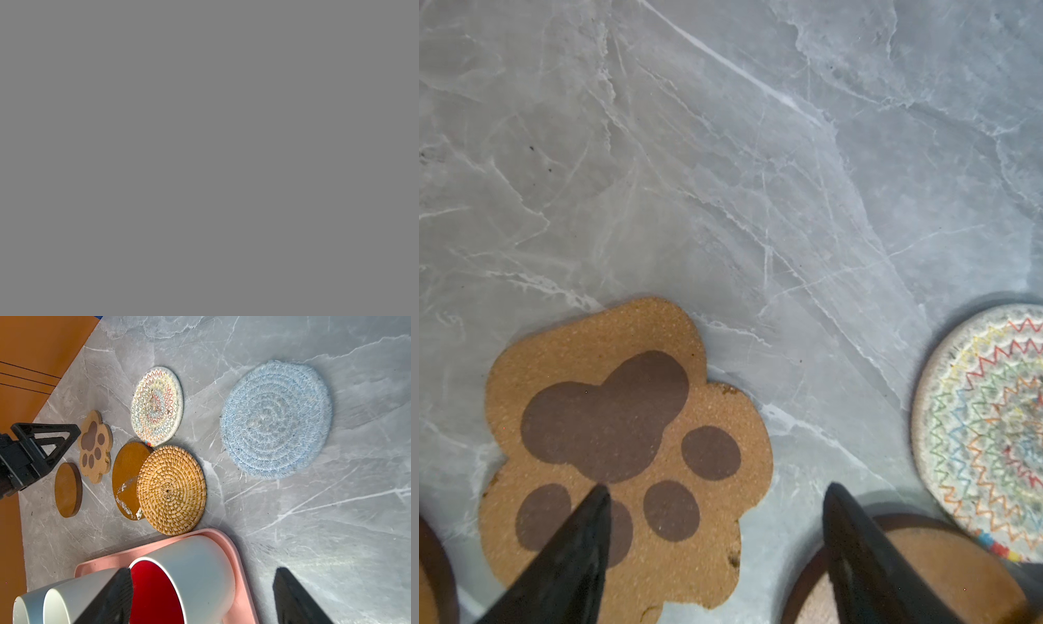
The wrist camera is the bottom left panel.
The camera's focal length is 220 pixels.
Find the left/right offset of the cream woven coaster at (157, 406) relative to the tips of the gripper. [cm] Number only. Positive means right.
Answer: -6.5
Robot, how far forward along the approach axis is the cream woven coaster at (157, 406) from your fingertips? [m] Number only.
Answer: 0.240
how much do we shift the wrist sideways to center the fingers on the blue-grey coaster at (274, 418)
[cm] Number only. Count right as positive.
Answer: +6.8
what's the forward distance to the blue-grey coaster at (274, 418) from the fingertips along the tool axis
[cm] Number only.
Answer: 13.9
